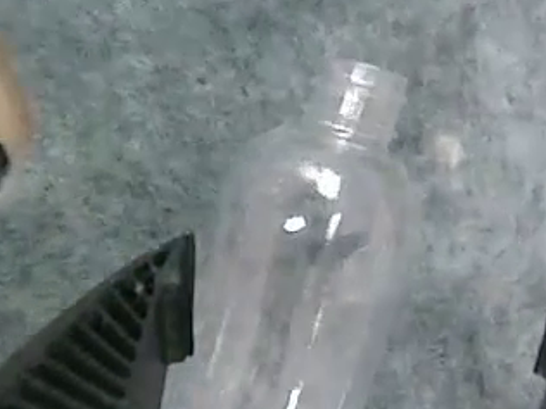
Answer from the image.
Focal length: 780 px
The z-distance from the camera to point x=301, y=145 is 18 cm.
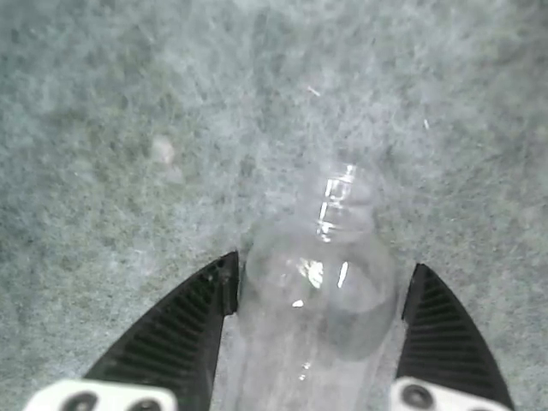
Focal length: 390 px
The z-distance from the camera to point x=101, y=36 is 11 cm.
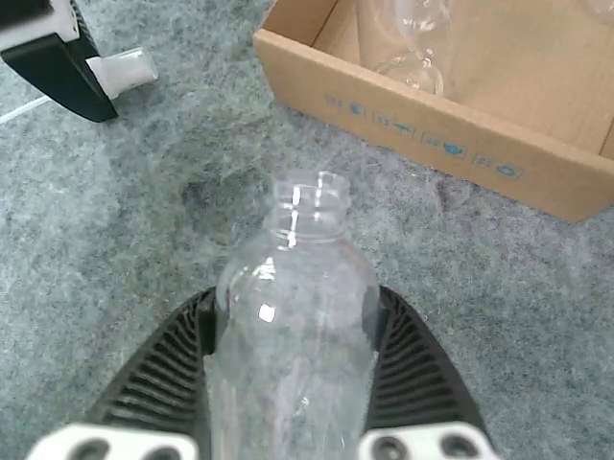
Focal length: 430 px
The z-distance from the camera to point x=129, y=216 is 24 cm.
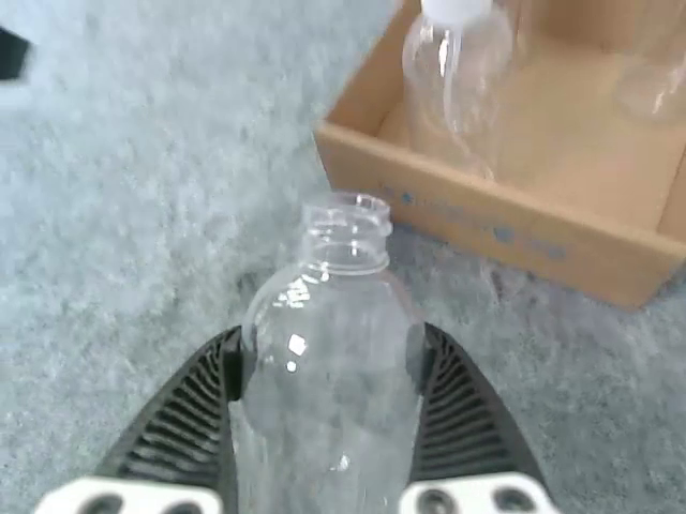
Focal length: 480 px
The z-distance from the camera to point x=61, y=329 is 28 cm.
